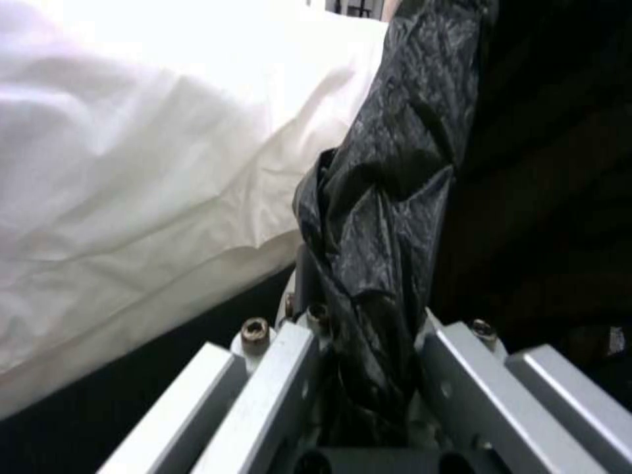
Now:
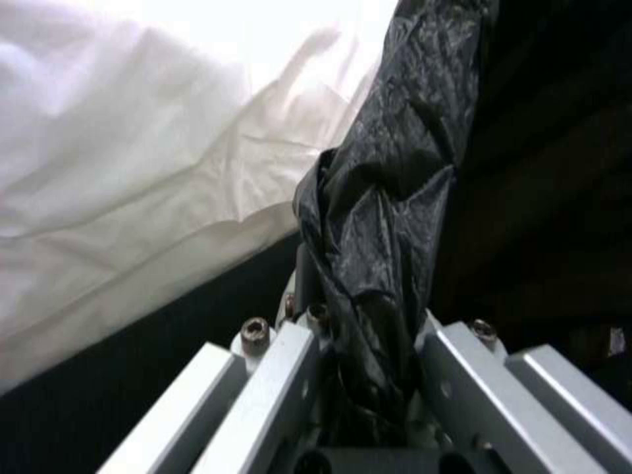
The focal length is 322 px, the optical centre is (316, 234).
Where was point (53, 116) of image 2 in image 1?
[99, 155]
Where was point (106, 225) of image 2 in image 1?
[138, 250]
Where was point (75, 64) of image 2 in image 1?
[119, 109]
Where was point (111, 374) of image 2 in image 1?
[133, 386]
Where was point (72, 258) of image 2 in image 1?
[107, 280]
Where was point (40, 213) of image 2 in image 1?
[83, 240]
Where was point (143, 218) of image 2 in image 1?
[170, 244]
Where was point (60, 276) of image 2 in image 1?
[96, 295]
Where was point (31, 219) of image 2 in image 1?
[75, 245]
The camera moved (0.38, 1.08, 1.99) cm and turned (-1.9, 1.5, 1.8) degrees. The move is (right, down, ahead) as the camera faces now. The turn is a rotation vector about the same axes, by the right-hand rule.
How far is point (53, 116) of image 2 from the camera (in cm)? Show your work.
In image 1: (99, 155)
Lens distortion: small, but non-square pixels can throw off triangulation
Estimated depth ~ 19.4 cm
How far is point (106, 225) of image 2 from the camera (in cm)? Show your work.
In image 1: (138, 250)
Lens distortion: small
Without the rotation = (138, 250) rotated by (1.9, -1.5, -1.8) degrees = (128, 245)
Parallax in x = 128 - 106 = 22 px
Pixels from centre = 128 - 316 = -188 px
Depth = (focal length * move right - pixels from centre * move ahead) / parallax = (322 * 0.38 - (-188) * 1.99) / 22 = (122.36 - (-374.12)) / 22 = 496.48 / 22 = 22.6 cm
